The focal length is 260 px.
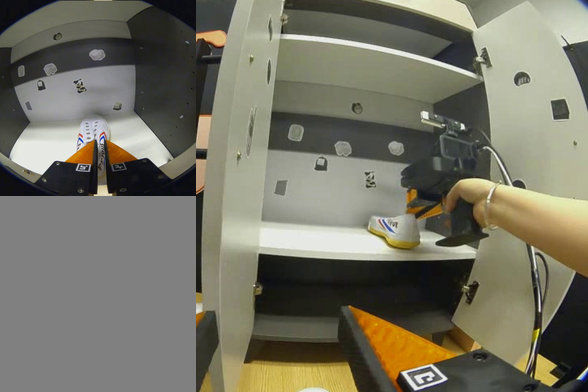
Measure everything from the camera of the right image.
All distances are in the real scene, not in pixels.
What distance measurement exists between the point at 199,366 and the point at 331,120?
0.638m

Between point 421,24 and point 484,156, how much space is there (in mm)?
439

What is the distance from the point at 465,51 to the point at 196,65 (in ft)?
2.293

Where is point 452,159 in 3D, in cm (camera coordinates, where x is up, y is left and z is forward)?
(5.8, -9.3, 37.6)

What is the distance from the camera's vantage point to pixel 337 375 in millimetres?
410

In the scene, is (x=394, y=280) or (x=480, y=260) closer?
(x=480, y=260)

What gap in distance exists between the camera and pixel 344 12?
530mm

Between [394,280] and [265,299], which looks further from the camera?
[394,280]

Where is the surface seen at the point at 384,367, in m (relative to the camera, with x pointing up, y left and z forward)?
(-0.082, -0.007, 0.091)

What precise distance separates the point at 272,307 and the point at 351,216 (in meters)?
0.318

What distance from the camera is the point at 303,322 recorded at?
1.416 feet

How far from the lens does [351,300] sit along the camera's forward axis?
1.859 ft

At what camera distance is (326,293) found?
57.5cm

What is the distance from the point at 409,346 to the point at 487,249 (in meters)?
0.442

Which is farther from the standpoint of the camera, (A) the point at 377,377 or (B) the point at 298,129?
(B) the point at 298,129

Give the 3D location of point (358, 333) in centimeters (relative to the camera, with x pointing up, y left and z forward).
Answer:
(-8.2, 1.0, 12.1)

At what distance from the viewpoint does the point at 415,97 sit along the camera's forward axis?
2.361 ft

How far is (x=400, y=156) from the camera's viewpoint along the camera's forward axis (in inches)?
27.82

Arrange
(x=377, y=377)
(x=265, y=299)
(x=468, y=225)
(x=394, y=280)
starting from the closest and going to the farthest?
(x=377, y=377), (x=468, y=225), (x=265, y=299), (x=394, y=280)

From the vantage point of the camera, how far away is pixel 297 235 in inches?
18.35

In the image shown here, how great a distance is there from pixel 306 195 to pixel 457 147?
39.0cm

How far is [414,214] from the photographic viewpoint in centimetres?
46.6

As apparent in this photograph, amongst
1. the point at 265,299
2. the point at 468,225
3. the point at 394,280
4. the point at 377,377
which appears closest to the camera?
the point at 377,377
